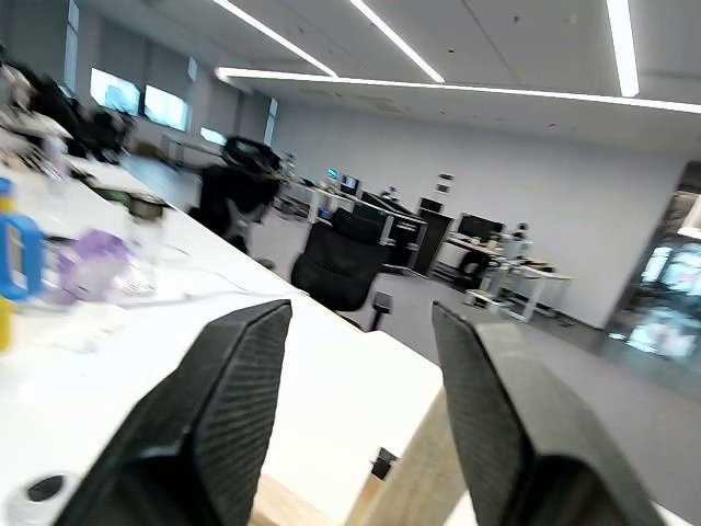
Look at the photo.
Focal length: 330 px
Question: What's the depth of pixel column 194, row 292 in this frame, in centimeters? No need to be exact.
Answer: 63 centimeters

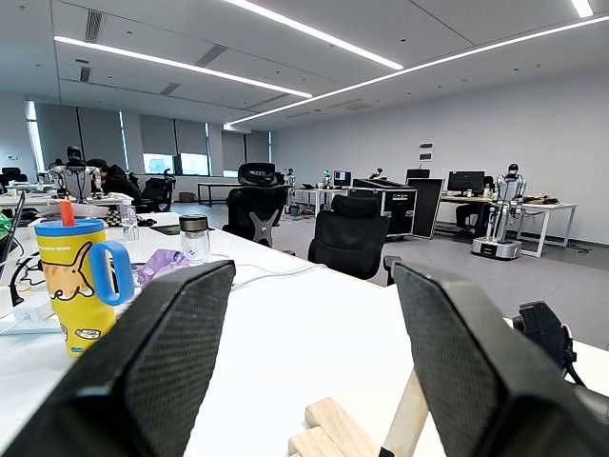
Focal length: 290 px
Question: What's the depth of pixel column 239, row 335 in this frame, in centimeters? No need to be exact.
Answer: 52 centimeters

